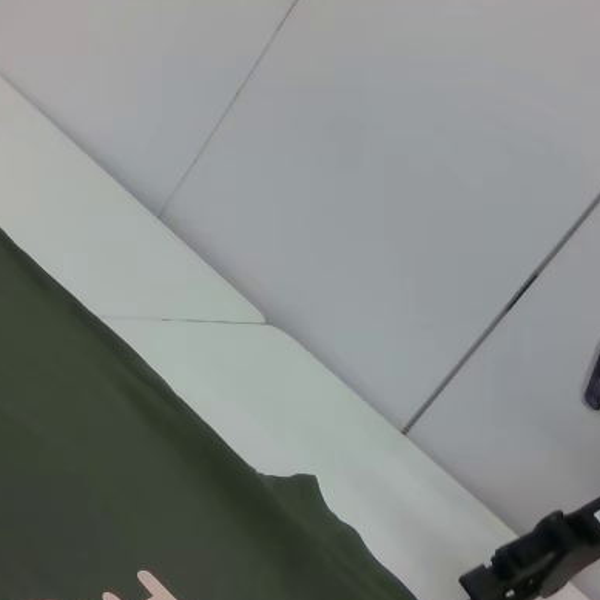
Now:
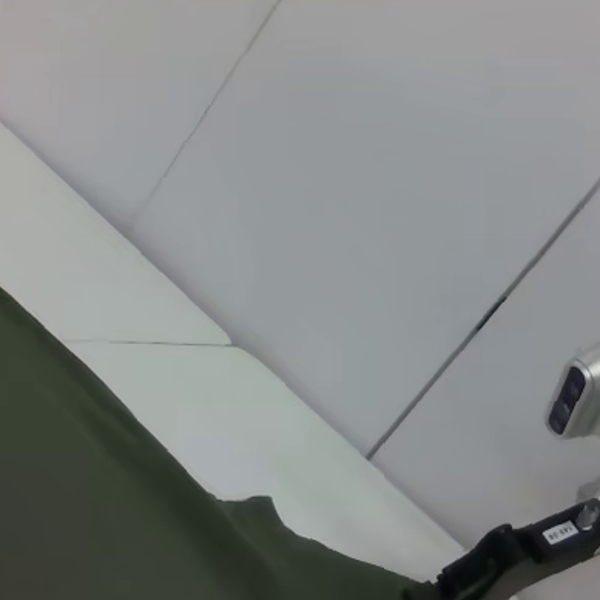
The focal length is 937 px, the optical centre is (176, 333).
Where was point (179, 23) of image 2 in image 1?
[210, 5]
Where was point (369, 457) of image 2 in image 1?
[405, 432]
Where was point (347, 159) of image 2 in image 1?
[380, 136]
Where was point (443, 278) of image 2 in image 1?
[478, 252]
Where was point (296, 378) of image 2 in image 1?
[331, 356]
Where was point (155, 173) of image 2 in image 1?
[187, 155]
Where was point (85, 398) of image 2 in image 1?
[123, 372]
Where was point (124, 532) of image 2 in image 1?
[163, 498]
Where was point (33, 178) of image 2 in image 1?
[67, 162]
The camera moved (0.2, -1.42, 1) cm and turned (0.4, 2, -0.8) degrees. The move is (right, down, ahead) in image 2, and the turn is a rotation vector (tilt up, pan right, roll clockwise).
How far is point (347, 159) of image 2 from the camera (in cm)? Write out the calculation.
Match in image 1: (380, 136)
Lens distortion: small
Without the rotation = (380, 136) rotated by (-0.4, -2, 0.8) degrees = (348, 147)
Shift in y = 147 - 159 = -12 px
Pixels from centre = 147 - 333 = -186 px
Depth = (focal length * move down - pixels from centre * move ahead) / shift = (937 * (-1.42) - (-186) * 1) / (-12) = (-1330.54 - (-186)) / (-12) = -1144.54 / (-12) = 95.4 cm
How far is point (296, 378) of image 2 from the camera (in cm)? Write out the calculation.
Match in image 1: (331, 356)
Lens distortion: small
Without the rotation = (331, 356) rotated by (-0.4, -2, 0.8) degrees = (297, 364)
Shift in y = 364 - 378 = -14 px
Pixels from centre = 364 - 333 = 31 px
Depth = (focal length * move down - pixels from centre * move ahead) / shift = (937 * (-1.42) - 31 * 1) / (-14) = (-1330.54 - 31) / (-14) = -1361.54 / (-14) = 97.3 cm
